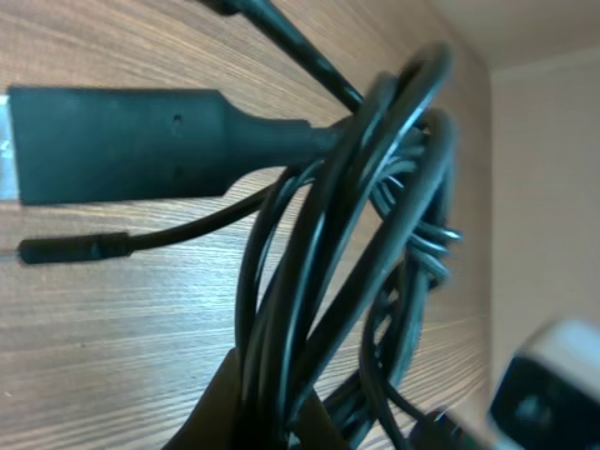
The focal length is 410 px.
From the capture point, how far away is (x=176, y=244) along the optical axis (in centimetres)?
29.2

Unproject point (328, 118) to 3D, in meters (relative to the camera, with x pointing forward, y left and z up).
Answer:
(0.440, -0.029, 0.115)

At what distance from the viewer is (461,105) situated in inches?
29.53

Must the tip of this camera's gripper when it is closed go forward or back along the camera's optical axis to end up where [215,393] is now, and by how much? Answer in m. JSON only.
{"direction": "back", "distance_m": 0.026}

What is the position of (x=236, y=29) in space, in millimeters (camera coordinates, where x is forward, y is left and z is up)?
(342, 54, 167)

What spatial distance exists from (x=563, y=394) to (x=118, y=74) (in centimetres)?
28.3

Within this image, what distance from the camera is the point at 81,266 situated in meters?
0.24

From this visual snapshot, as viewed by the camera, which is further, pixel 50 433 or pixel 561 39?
pixel 561 39

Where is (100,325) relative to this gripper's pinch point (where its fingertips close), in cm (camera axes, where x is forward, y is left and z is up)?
(15.3, 11.8, -3.0)

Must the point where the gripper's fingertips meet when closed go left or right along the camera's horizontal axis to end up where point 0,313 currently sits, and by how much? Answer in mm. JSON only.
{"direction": "left", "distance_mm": 154}

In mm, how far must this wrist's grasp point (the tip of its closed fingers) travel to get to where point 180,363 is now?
224

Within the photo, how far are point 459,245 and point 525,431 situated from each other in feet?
2.06

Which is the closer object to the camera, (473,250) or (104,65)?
(104,65)

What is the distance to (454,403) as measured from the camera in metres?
0.70

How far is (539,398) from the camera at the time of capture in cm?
12.7

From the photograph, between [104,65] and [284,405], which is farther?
[104,65]

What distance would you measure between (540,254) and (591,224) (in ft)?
0.32

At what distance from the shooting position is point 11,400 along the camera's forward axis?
0.684 feet

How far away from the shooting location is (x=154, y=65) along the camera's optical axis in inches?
11.07

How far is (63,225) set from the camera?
0.760 feet

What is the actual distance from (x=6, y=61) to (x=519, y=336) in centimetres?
90.9

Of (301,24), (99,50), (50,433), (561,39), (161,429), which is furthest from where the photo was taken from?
(561,39)

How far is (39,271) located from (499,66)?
0.92 meters

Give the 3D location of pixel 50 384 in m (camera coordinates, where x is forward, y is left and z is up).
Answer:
(0.224, 0.146, -0.094)

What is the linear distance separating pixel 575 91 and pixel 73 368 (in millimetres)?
932

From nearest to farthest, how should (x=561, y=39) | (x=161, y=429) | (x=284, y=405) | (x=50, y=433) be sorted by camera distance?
(x=284, y=405), (x=50, y=433), (x=161, y=429), (x=561, y=39)

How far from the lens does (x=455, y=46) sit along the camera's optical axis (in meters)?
0.73
